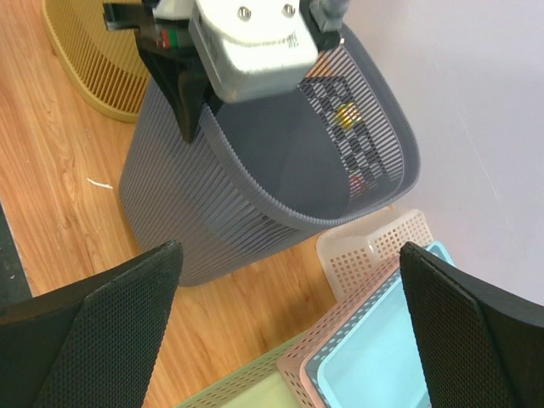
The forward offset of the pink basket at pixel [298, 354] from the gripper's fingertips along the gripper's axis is 0.07 meters.
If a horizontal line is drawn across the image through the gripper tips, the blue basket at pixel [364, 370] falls below it.
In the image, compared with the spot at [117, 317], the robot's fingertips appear higher.
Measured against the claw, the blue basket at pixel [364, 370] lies right.
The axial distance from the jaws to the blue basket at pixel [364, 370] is 0.07 meters.
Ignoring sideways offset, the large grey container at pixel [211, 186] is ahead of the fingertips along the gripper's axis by 0.12 meters.
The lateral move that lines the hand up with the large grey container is 0.07 meters left.
